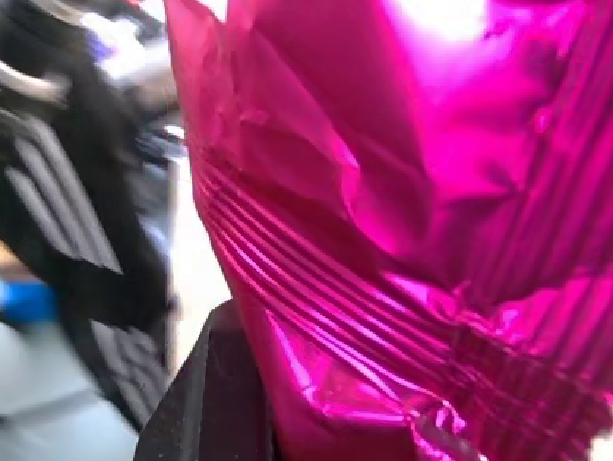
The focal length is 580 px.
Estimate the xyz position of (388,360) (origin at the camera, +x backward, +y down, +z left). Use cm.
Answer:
(-5.7, 1.3, -0.8)

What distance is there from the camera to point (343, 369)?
2.28 inches

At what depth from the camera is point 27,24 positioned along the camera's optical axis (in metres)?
0.304

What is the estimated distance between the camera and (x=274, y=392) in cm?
6.0

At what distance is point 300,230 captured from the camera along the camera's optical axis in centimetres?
5.9

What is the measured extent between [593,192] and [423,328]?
0.062 ft

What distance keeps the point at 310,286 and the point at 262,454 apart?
0.019m

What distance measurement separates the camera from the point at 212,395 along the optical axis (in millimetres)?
63

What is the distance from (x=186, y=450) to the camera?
59mm

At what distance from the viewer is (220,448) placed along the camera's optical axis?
59mm

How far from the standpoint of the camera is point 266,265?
0.199 feet

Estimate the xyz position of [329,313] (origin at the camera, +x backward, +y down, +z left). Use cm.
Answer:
(-5.8, 0.8, -0.2)

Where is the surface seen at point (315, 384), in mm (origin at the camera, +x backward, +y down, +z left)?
(-58, 16, -1)

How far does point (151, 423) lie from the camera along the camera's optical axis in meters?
0.068
